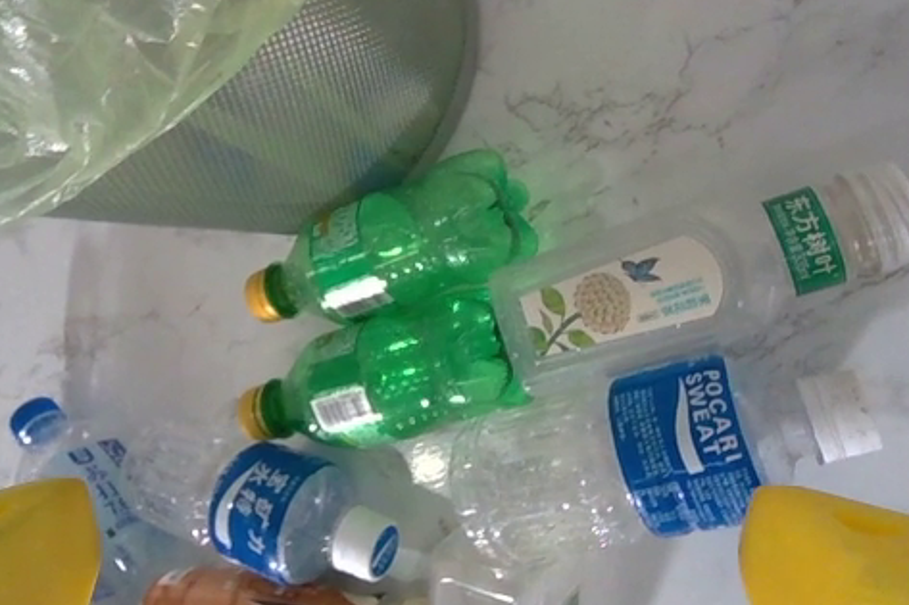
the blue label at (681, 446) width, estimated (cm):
4.4
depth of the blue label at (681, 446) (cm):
27.4
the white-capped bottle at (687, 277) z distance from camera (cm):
28.5
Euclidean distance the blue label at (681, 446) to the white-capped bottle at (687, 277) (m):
0.062
